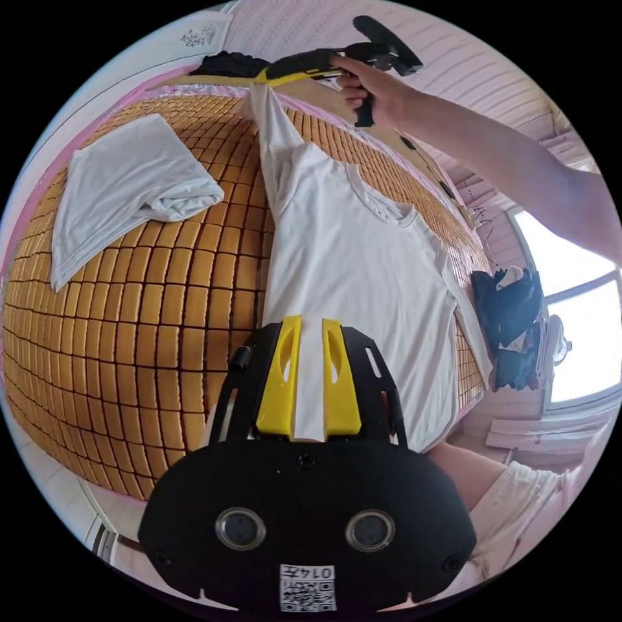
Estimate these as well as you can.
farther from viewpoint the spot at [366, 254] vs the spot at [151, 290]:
The spot at [366, 254].
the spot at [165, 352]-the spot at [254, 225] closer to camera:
The spot at [165, 352].
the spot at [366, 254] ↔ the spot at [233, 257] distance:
23.3 centimetres.
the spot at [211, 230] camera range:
20.4 centimetres.
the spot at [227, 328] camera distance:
19.7 centimetres.
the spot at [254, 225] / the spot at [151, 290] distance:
16.2 centimetres.
